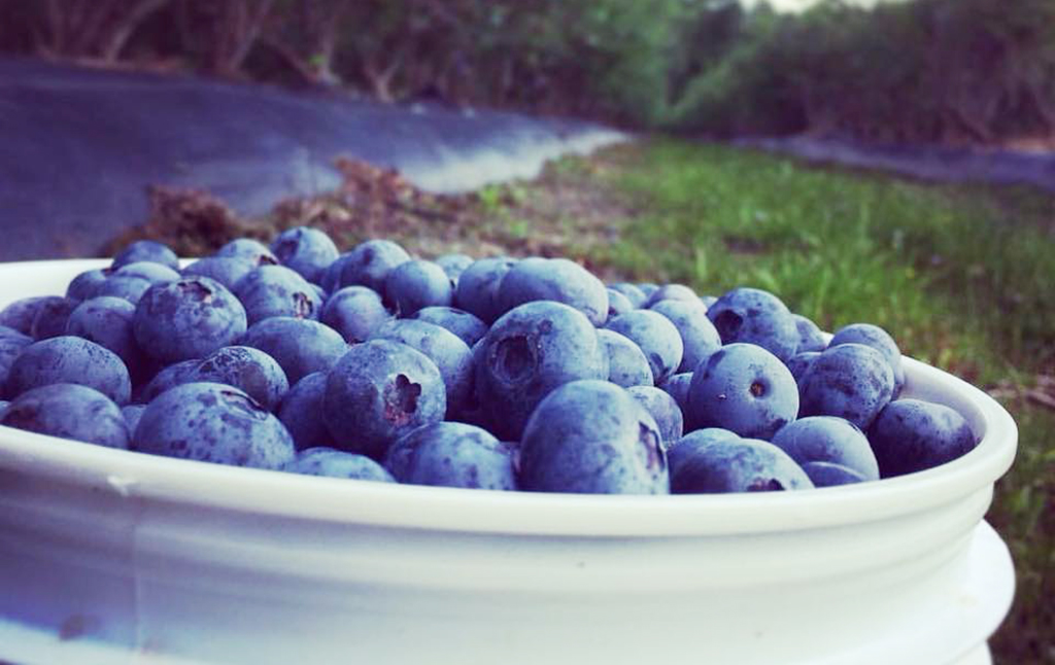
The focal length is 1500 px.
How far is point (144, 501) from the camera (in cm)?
14.8
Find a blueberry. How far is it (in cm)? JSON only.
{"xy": [213, 427], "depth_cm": 15.8}
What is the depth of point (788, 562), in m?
0.15
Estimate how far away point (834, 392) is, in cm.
17.6
